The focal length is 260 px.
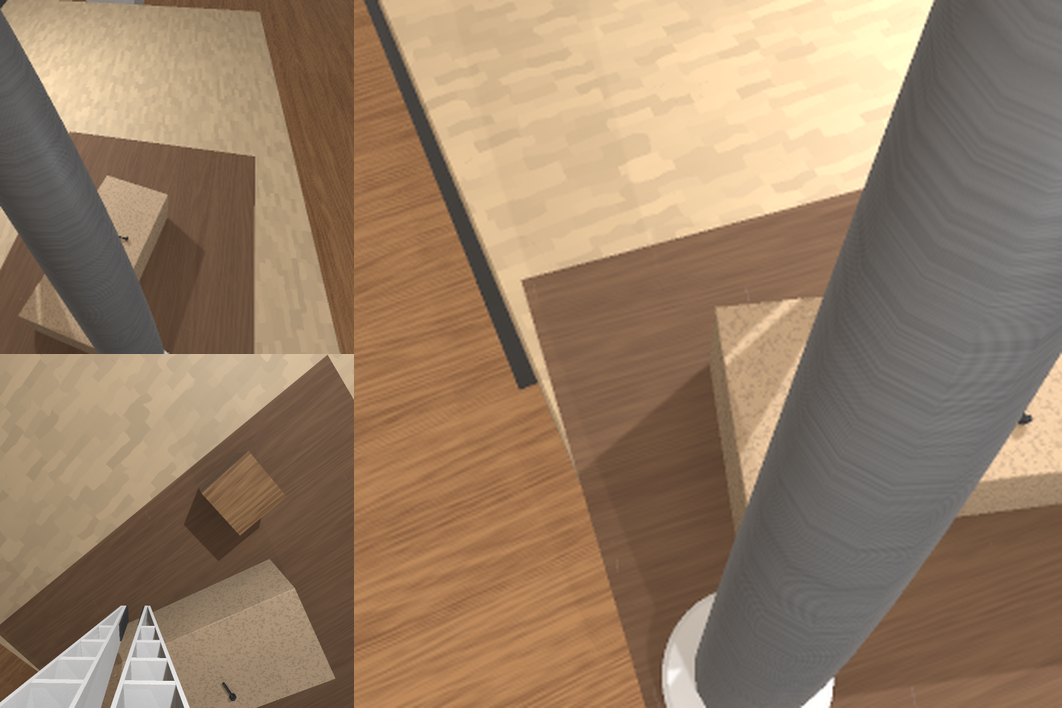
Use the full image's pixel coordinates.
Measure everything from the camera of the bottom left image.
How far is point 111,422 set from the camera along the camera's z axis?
0.901 ft

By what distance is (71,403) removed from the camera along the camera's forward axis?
271mm

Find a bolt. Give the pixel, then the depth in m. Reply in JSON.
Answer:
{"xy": [231, 694], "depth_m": 0.267}

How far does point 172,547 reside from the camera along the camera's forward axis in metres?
0.31

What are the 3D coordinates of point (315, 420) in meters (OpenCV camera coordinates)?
(0.146, -0.116, 0.268)

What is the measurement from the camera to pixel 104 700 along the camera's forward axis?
0.28 m

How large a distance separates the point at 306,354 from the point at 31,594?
41.7 centimetres

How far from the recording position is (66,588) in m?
0.33

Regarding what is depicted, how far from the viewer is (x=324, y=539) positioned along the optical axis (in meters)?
0.30

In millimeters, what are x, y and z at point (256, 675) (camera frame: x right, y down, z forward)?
(83, 150, 266)

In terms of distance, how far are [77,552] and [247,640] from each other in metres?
0.22

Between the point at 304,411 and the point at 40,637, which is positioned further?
the point at 40,637

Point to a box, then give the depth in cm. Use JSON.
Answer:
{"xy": [237, 642], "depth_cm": 25.6}

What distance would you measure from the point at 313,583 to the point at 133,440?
274 millimetres

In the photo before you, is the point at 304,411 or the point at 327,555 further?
the point at 327,555

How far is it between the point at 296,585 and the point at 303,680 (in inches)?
4.06

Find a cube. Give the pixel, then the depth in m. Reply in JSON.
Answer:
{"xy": [242, 491], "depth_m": 0.235}

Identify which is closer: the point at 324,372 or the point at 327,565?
the point at 324,372

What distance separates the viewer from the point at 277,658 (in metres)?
0.26

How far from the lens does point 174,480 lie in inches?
11.38
